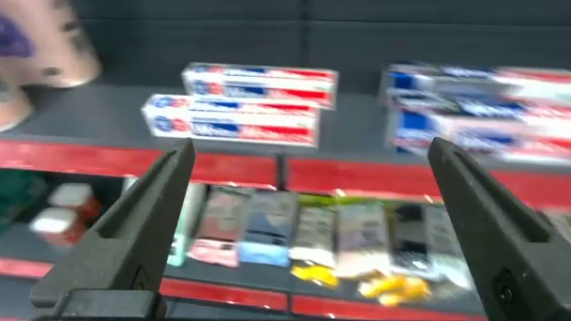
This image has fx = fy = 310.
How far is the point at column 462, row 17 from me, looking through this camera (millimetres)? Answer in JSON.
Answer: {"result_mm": 510}
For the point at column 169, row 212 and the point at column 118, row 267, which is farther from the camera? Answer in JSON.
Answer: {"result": "point at column 169, row 212"}
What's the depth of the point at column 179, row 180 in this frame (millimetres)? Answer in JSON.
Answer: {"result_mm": 113}
